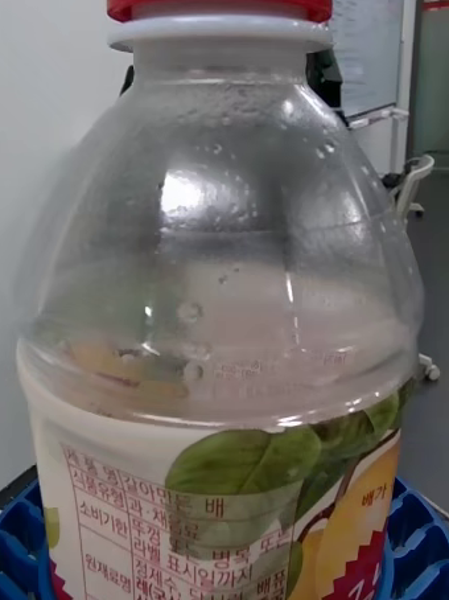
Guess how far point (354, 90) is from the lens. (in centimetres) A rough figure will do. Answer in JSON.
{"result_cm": 330}
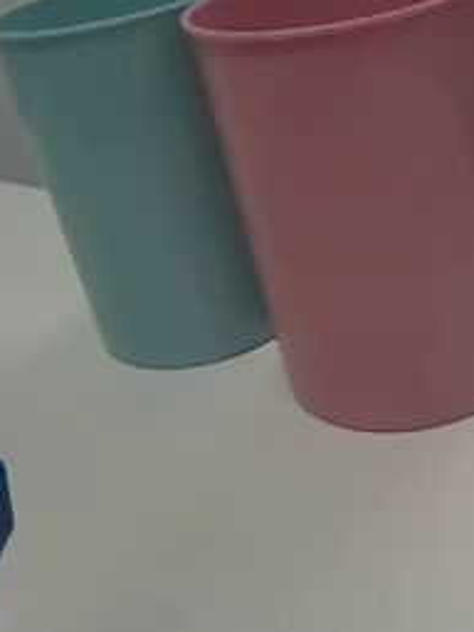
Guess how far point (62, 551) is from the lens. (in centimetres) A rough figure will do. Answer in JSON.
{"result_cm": 50}
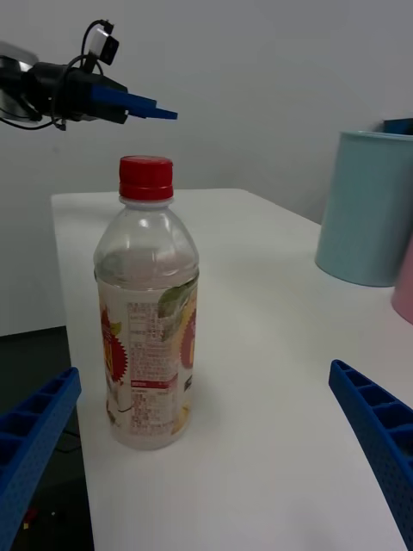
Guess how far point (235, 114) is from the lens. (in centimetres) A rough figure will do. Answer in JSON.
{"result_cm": 152}
